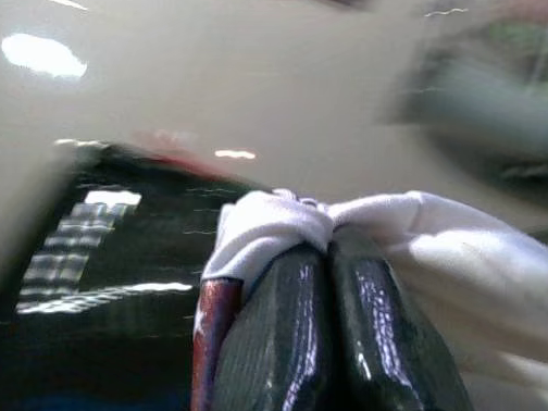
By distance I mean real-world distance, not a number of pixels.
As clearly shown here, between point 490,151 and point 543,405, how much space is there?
0.831 metres

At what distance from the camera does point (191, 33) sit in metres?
0.799

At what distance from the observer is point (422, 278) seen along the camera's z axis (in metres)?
0.102

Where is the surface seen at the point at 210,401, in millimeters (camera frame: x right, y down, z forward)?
(-10, 31, 71)

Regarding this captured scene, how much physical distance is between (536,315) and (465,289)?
0.052 ft

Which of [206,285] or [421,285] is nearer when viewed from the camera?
[206,285]

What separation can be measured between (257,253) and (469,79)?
824 millimetres

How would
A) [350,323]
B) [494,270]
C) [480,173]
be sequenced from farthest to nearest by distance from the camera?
[480,173] → [494,270] → [350,323]

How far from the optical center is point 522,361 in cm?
10.0

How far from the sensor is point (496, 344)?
0.102 meters

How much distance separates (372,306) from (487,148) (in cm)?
86.9

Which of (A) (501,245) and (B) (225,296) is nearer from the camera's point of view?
(B) (225,296)

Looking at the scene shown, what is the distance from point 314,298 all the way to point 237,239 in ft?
0.072

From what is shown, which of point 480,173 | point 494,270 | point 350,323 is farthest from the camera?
point 480,173

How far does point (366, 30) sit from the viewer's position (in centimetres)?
80.8

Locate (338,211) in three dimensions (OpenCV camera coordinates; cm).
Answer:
(1.5, 0.2, 10.0)

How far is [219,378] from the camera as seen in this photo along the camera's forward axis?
6.7cm

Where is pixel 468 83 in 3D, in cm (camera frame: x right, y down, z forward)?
(35.1, -22.1, 78.6)

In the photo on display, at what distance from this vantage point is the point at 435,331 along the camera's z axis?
0.219ft

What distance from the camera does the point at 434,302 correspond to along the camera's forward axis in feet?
0.337

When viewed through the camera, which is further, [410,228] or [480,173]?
[480,173]

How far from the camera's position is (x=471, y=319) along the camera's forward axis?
0.102 m
